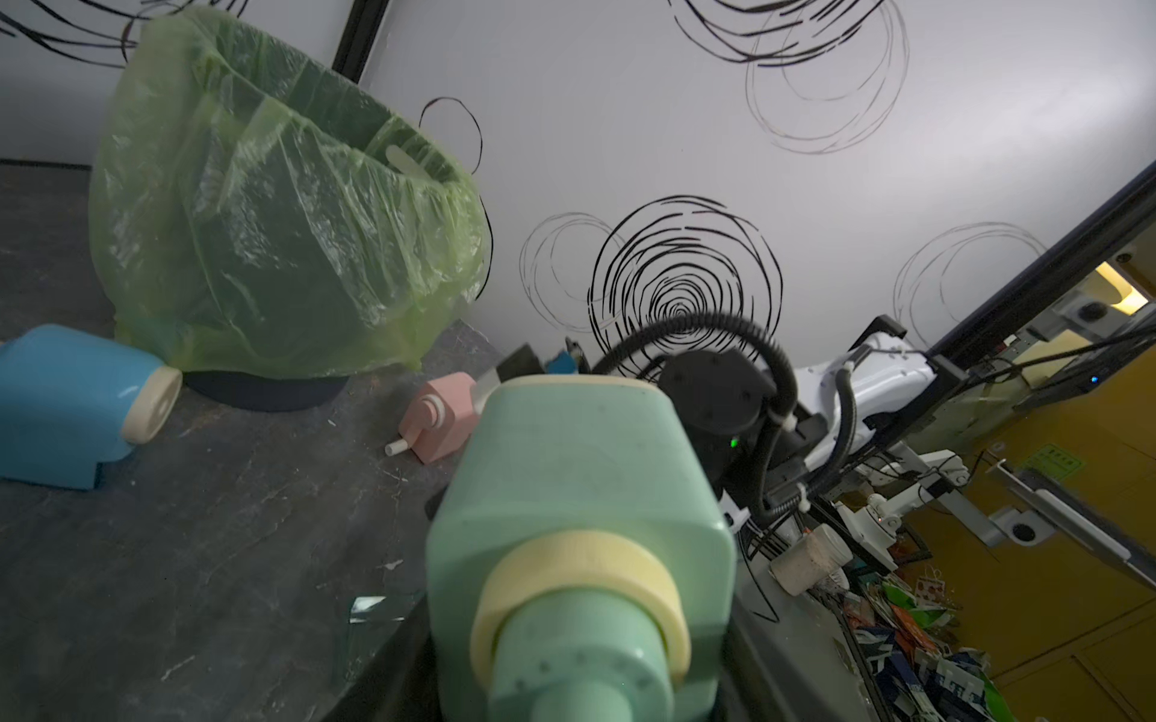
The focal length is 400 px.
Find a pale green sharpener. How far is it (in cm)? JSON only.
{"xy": [580, 455], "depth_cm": 8.3}
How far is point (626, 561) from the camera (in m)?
0.066
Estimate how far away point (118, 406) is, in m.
0.236
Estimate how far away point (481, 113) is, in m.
0.661
